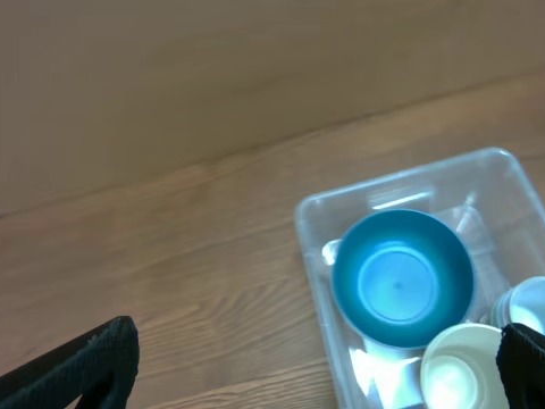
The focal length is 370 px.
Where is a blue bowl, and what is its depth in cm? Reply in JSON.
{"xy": [402, 268], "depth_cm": 50.8}
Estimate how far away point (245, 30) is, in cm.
45.7
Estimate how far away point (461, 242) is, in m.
0.45
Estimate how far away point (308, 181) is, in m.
0.62
